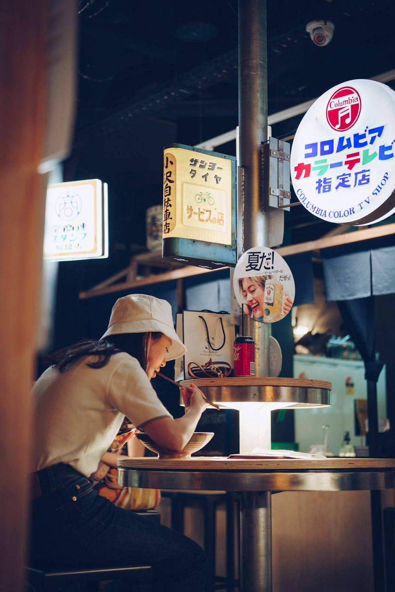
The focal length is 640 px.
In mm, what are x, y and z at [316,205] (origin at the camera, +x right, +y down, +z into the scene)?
(649, -496, 3490)

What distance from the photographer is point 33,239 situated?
103 cm

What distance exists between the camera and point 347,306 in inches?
236

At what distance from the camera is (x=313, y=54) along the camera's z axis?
6379 millimetres

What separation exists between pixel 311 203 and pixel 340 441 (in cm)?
548

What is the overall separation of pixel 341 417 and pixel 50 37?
7801 mm

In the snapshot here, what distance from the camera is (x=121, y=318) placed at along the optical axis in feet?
8.91

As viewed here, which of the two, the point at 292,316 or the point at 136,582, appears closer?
the point at 136,582

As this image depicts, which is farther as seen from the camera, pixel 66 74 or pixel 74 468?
pixel 74 468

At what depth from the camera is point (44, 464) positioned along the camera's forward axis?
7.37 ft

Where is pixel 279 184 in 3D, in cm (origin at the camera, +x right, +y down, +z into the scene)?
(46, -63, 362)

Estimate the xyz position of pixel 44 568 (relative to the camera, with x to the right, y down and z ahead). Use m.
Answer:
(-0.51, 0.92, 2.14)

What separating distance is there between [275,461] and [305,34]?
12.8 feet

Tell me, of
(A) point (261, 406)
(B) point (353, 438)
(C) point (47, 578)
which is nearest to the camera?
(C) point (47, 578)

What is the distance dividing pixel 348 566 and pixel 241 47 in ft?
10.8

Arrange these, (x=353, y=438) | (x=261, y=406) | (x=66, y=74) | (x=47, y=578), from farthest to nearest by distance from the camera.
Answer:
(x=353, y=438) → (x=261, y=406) → (x=47, y=578) → (x=66, y=74)

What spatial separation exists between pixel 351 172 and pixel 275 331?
354 cm

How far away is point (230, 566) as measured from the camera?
448cm

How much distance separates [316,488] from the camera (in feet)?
7.89

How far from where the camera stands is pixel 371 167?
10.8 feet

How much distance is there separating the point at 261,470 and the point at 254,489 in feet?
0.25

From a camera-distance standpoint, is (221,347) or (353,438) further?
(353,438)

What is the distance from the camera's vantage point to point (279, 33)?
510 centimetres
